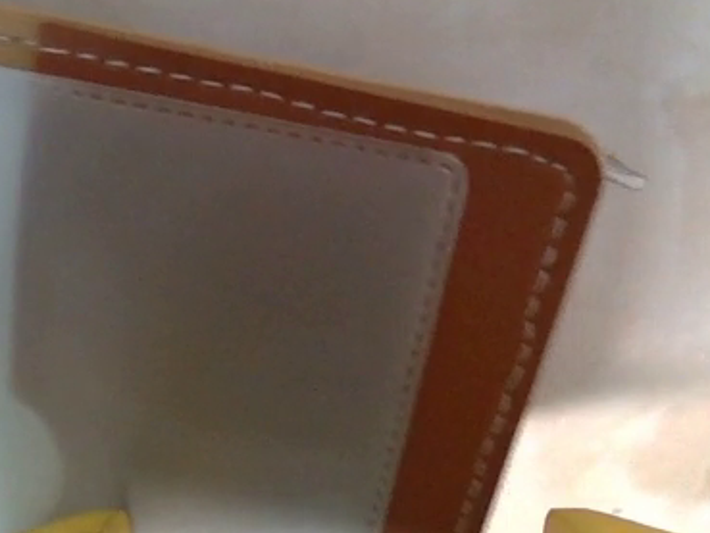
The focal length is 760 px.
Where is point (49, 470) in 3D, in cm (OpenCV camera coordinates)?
(-3.9, 2.6, 9.6)

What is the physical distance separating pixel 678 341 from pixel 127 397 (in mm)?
78

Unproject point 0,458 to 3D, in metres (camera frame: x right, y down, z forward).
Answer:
(-0.045, 0.024, 0.094)

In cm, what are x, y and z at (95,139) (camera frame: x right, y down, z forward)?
(-2.8, -1.4, 8.1)

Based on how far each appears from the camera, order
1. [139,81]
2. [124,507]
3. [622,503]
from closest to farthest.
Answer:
1. [139,81]
2. [124,507]
3. [622,503]

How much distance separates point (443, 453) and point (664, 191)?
4.6 cm

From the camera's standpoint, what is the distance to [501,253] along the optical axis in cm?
9.0

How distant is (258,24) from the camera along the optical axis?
0.083 meters

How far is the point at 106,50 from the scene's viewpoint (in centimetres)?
7.7

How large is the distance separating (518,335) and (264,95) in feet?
0.139

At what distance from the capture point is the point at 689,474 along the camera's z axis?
0.406ft

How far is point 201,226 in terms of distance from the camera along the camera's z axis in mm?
86

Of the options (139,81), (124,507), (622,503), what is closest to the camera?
(139,81)

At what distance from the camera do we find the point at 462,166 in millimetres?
86

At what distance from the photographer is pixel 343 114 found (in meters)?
0.083

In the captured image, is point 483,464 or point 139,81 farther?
point 483,464

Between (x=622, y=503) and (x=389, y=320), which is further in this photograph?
(x=622, y=503)

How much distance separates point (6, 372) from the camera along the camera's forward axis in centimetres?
9.0

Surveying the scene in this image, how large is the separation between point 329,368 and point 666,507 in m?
0.068

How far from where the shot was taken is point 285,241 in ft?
0.289

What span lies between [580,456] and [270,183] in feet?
0.219

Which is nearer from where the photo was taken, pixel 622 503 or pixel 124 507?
pixel 124 507

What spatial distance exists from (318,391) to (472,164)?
3.4cm
